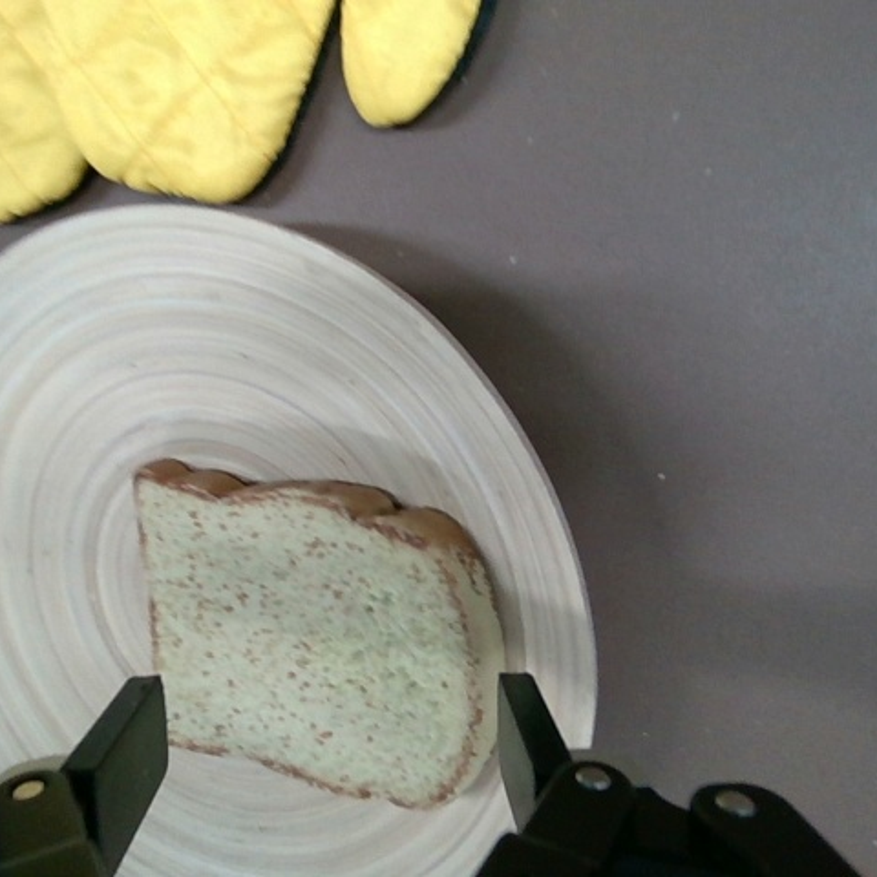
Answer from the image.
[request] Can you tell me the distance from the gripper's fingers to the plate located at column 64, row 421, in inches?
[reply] 7.1
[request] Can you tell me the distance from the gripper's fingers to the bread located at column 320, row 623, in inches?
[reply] 3.2
